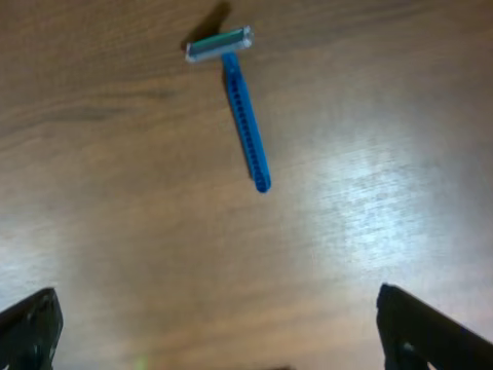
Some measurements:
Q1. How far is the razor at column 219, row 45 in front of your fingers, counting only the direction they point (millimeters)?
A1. ~140 mm

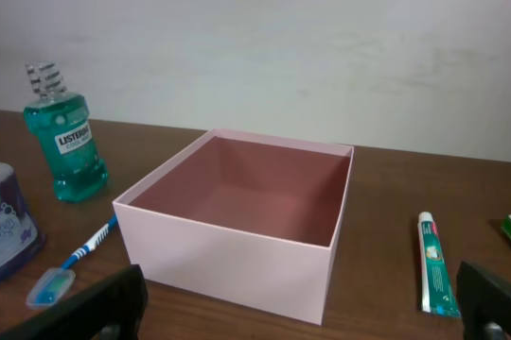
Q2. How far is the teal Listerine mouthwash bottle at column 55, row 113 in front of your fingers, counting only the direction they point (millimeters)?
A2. ~284 mm

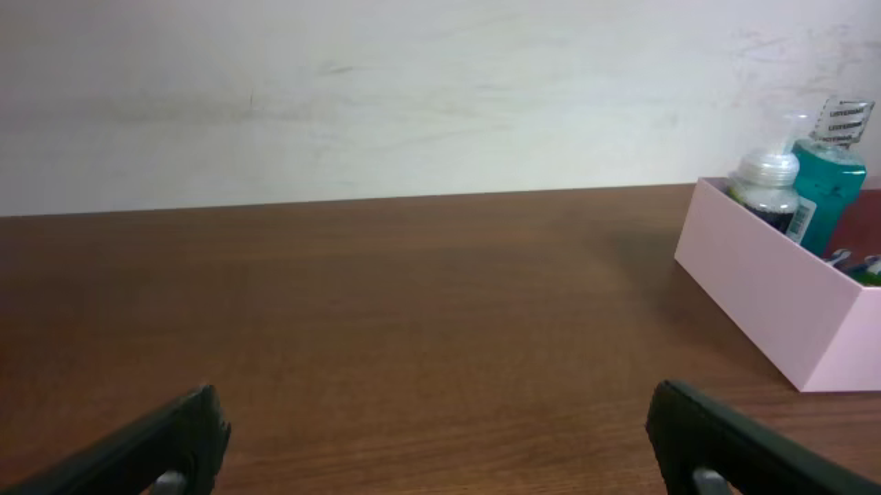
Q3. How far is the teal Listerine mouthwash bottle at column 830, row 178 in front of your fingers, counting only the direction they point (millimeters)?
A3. ~277 mm

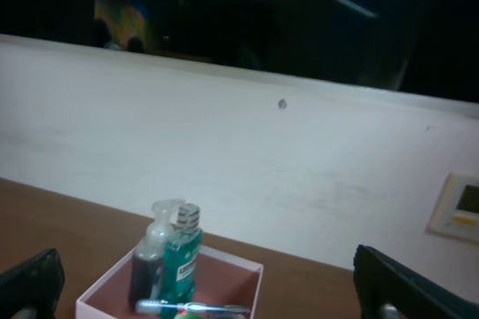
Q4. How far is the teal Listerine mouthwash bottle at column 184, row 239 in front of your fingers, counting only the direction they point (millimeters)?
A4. ~250 mm

